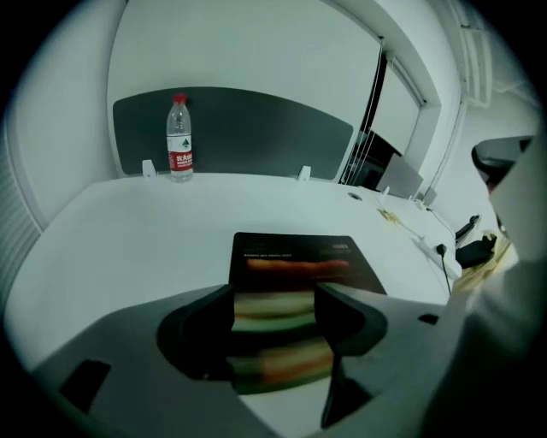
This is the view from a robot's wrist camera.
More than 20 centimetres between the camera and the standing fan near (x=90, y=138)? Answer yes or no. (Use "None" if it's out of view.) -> None
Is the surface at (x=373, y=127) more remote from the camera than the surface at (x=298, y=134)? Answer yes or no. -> Yes.
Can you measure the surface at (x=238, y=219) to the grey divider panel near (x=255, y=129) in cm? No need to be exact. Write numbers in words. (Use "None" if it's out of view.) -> Twenty-eight centimetres.
